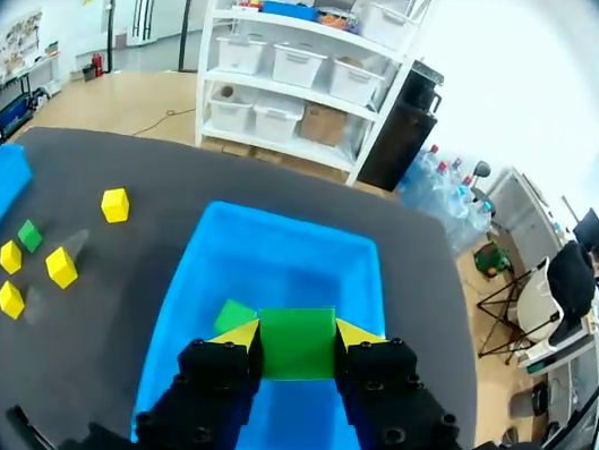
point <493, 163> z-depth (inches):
62
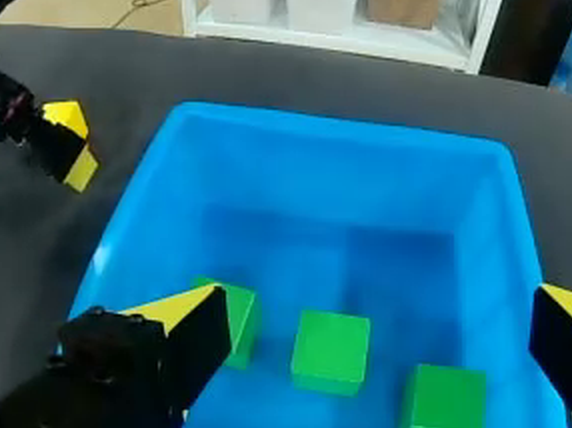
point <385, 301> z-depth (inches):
8
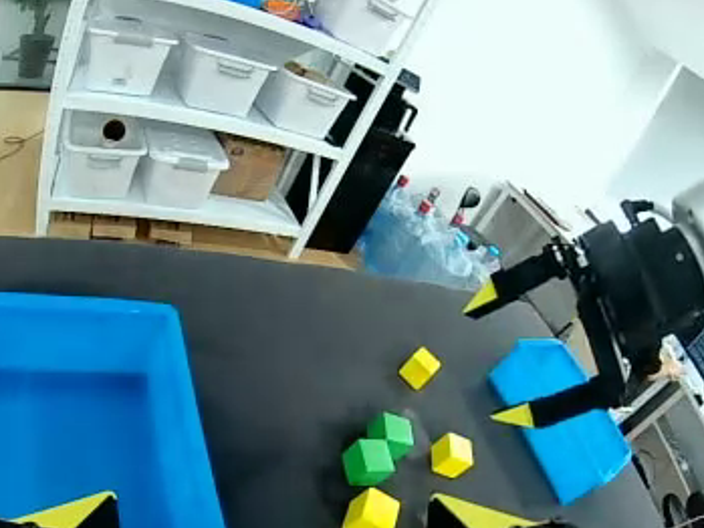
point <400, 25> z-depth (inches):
56
